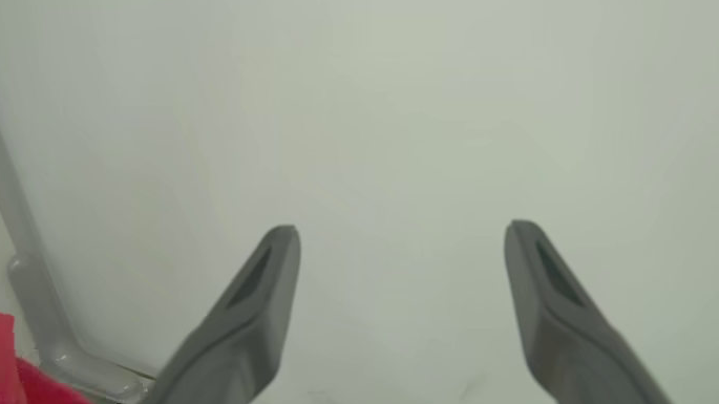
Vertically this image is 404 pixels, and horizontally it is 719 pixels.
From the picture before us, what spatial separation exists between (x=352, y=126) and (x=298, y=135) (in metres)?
0.055

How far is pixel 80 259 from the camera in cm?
68.5

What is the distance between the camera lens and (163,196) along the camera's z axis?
567 mm

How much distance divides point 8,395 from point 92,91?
0.372 meters

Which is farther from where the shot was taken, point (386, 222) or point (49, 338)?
point (49, 338)

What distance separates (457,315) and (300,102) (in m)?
0.234

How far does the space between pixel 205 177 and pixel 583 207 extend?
35.5cm

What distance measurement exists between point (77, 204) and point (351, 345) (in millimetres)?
379

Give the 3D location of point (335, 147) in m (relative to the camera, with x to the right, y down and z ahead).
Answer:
(-0.020, -0.047, 0.447)

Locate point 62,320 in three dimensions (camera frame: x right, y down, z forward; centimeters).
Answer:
(-41.9, 16.8, 73.3)

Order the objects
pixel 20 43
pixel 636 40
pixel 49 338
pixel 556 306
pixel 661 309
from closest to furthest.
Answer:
pixel 556 306 → pixel 636 40 → pixel 661 309 → pixel 20 43 → pixel 49 338

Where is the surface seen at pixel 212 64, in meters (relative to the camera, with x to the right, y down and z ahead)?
(-0.129, -0.121, 0.466)

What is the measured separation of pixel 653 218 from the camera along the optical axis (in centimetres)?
35.7

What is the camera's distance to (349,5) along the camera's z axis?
0.389 m

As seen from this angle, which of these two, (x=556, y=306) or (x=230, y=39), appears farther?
(x=230, y=39)

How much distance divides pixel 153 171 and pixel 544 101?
400mm

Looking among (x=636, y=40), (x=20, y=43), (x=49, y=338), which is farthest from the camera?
(x=49, y=338)

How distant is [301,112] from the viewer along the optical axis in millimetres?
446

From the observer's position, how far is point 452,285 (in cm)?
45.6

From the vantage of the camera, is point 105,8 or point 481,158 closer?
point 481,158

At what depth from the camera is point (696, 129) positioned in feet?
1.058

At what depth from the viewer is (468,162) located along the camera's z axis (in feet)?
1.313

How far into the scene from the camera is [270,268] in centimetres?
9.7
